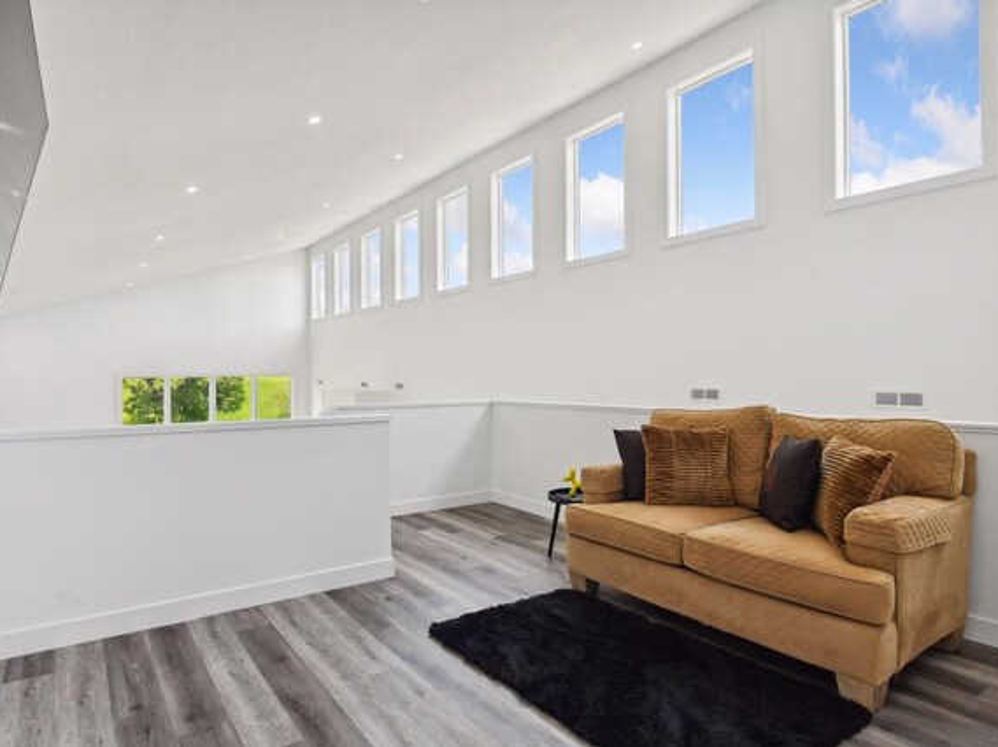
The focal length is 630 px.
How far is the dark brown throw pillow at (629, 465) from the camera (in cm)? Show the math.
Edges: (627, 429), (637, 501)
Real size ≈ 39.8 cm
Size in pixels = √((637 - 627)² + (501 - 429)²) = 73 px
Depth = focal length × real size / size in pixels = 630 × 39.8 / 73 = 343.5 cm
